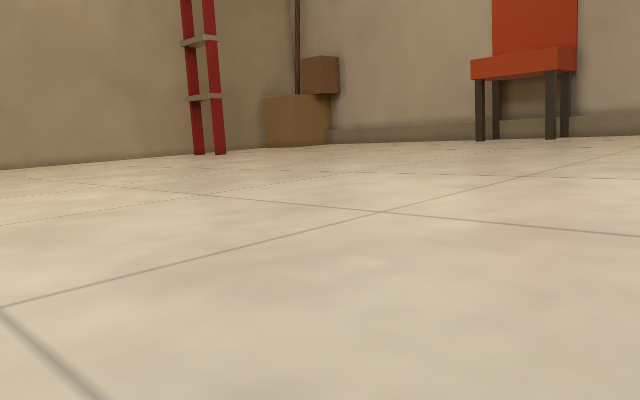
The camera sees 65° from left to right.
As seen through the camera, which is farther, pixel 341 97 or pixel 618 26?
pixel 341 97

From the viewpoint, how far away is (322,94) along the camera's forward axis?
279.3 centimetres

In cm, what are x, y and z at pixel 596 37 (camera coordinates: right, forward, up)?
(103.2, 186.4, 60.7)

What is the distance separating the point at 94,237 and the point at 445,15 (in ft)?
7.115

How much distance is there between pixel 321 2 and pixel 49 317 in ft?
9.231

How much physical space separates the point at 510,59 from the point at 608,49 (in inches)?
13.55

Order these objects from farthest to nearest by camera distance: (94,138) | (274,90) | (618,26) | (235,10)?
(274,90), (235,10), (94,138), (618,26)

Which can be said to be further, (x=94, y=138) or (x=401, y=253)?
(x=94, y=138)

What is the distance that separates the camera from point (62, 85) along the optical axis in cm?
213.5

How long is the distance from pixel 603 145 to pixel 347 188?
962 millimetres

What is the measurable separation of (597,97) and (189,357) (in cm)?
206.8

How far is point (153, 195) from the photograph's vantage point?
2.562 ft

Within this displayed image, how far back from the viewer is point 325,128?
2.844m

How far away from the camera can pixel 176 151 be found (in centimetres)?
252.7

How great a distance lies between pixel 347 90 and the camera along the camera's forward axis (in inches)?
108.80

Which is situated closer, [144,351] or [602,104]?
[144,351]

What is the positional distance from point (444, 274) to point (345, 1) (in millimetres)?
2644

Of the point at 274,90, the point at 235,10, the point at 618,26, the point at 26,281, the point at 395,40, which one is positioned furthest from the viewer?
the point at 274,90

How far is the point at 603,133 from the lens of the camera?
185.6 cm

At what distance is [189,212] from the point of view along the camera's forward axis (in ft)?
1.911

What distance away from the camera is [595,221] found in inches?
15.96

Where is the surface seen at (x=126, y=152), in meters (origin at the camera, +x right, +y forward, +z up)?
(-0.910, 2.347, 0.223)

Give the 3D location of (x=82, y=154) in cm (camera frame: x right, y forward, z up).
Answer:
(-105.1, 220.9, 20.1)
